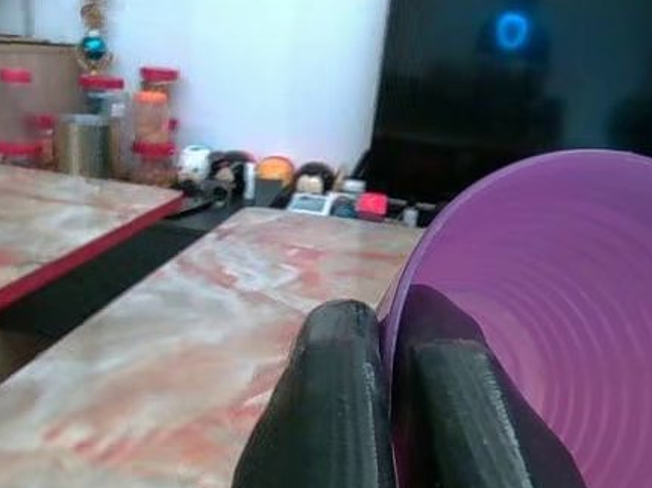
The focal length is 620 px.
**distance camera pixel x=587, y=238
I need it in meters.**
0.124 meters.

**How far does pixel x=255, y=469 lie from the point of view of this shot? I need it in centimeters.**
6.2 centimeters.

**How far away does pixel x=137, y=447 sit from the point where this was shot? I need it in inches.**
13.8 inches.

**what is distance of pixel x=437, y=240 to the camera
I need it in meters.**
0.130 meters.

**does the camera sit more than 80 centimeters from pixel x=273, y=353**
No.

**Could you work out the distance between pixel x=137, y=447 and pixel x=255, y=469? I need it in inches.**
12.7 inches.

